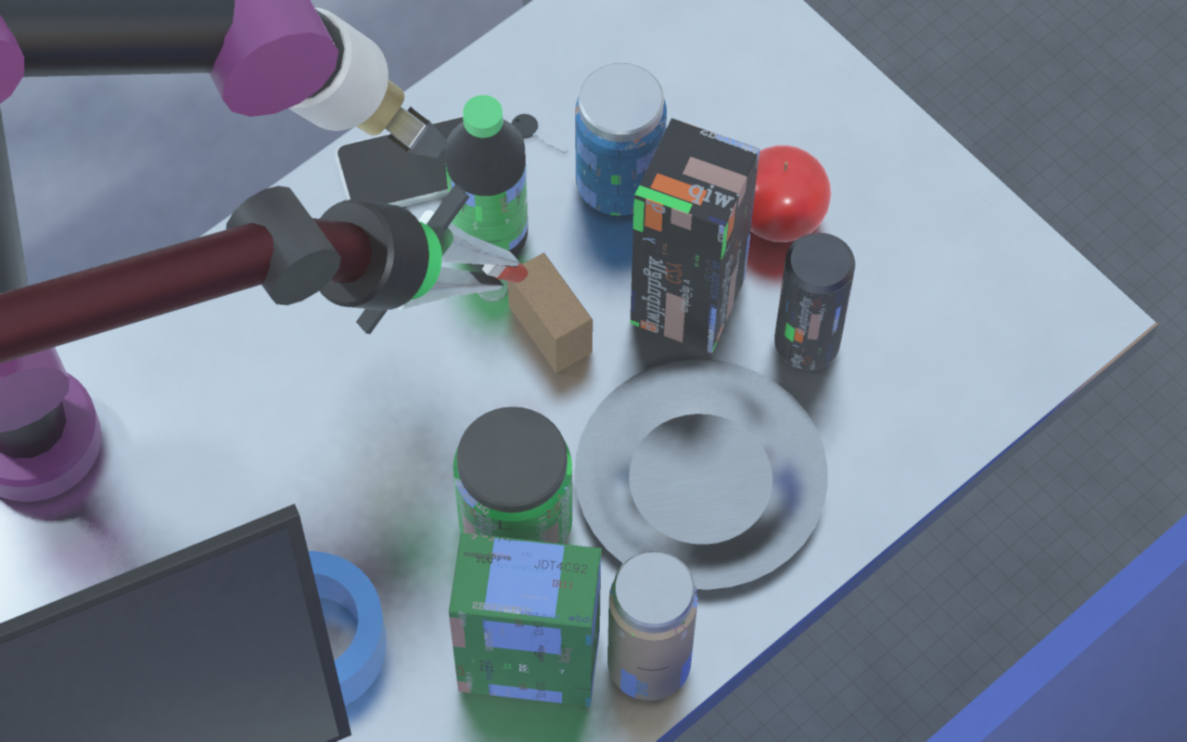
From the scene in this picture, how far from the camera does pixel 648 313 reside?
2.063 meters

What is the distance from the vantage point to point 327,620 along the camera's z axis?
6.475ft

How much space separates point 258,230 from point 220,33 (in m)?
0.138

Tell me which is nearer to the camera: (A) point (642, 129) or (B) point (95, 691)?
(B) point (95, 691)

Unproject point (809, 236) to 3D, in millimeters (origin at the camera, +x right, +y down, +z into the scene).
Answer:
(163, -101, 1973)

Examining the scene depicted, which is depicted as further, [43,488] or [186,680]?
[43,488]

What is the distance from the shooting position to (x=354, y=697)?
1939 millimetres

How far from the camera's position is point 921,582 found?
2.956 metres

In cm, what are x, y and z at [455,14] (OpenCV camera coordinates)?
(-14.2, -36.7, 268.7)

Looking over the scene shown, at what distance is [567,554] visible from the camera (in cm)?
182.5

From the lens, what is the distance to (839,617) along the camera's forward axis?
115.60 inches

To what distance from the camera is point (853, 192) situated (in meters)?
2.147

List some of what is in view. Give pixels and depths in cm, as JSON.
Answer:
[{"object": "jar", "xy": [617, 134], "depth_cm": 202.6}, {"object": "box", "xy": [692, 234], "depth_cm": 192.8}]

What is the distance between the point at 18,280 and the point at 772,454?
0.599m

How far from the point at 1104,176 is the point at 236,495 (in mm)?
1524

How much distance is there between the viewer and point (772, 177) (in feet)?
6.791

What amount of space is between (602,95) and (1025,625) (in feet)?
3.710

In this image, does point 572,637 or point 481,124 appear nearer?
point 572,637
